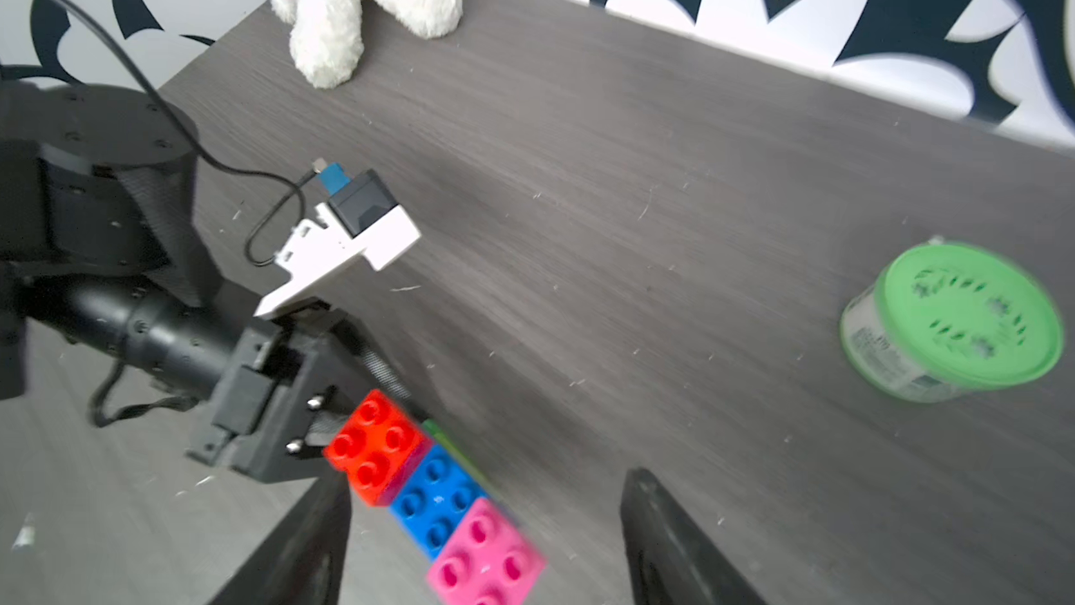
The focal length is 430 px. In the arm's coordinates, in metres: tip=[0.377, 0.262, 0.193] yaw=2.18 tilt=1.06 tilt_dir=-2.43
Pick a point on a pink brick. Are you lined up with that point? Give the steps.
Pink brick: pixel (485, 562)
Spot straight below the gripper: (560, 526)
Gap right in the picture ≈ -0.021 m
Gap up in the picture ≈ -0.014 m
Picture right, in the arm's axes = (cos(yaw), sin(yaw)) = (cos(2.18), sin(2.18)) = (-0.572, 0.820)
Picture up, in the arm's axes = (-sin(yaw), cos(yaw)) = (-0.820, -0.572)
Move = gap right × picture right + gap up × picture up = -0.021 × (-0.572, 0.820) + (-0.014) × (-0.820, -0.572) = (0.023, -0.009) m
New position = tip + move = (0.377, 0.262) + (0.023, -0.009) = (0.400, 0.253) m
Length of the move = √(0.023² + (-0.009)²) = 0.025 m
Lined up (within 0.02 m)? 0.025 ≥ 0.02, so no
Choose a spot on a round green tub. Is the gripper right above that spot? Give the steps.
Round green tub: pixel (958, 314)
Spot straight below the gripper: (560, 526)
Gap right in the picture ≈ 0.203 m
Gap up in the picture ≈ 0.081 m
Picture right, in the arm's axes = (cos(yaw), sin(yaw)) = (cos(2.18), sin(2.18)) = (-0.572, 0.820)
Picture up, in the arm's axes = (-sin(yaw), cos(yaw)) = (-0.820, -0.572)
Move = gap right × picture right + gap up × picture up = 0.203 × (-0.572, 0.820) + 0.081 × (-0.820, -0.572) = (-0.183, 0.120) m
New position = tip + move = (0.377, 0.262) + (-0.183, 0.120) = (0.194, 0.382) m
Length of the move = √((-0.183)² + 0.120²) = 0.219 m
Lined up (within 0.02 m)? 0.219 ≥ 0.02, so no
